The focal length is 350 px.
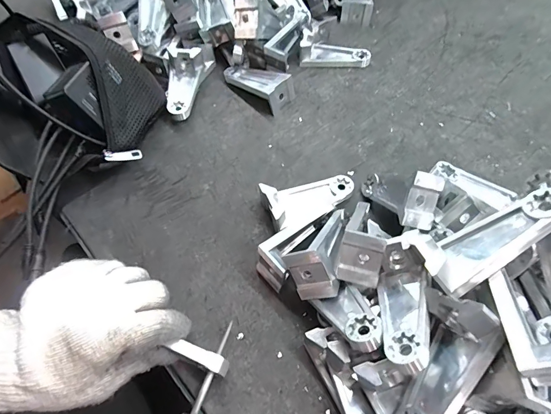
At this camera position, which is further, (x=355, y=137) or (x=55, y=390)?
(x=355, y=137)

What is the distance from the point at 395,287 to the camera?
26.7cm

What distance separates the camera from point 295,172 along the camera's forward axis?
1.283ft

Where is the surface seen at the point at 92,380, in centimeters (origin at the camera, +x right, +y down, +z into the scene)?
(-12.3, 11.7, 23.7)

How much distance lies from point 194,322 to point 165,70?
1.043ft

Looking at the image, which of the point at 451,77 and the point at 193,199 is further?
the point at 451,77

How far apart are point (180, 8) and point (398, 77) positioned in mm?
295

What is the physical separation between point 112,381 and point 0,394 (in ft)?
0.212

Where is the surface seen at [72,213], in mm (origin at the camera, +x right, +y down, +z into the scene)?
(-212, 7, 369)

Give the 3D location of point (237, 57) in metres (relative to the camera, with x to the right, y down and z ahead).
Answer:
(-0.050, -0.197, 0.467)

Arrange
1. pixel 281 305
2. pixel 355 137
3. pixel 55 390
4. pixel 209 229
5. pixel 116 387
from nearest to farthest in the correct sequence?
pixel 55 390
pixel 116 387
pixel 281 305
pixel 209 229
pixel 355 137

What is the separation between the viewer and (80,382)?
23.0 centimetres

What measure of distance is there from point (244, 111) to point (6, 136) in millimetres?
278

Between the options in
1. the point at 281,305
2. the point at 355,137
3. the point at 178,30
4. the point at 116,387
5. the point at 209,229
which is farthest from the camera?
the point at 178,30

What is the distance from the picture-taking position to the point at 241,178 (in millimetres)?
388

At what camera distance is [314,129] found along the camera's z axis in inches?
16.68

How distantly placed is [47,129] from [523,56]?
60.1 cm

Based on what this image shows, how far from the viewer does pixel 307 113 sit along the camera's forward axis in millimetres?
439

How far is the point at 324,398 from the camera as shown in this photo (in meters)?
0.272

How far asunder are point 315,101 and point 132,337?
1.120 ft

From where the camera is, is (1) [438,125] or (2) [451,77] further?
(2) [451,77]

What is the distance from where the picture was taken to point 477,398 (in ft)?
0.723

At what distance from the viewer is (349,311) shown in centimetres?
26.3
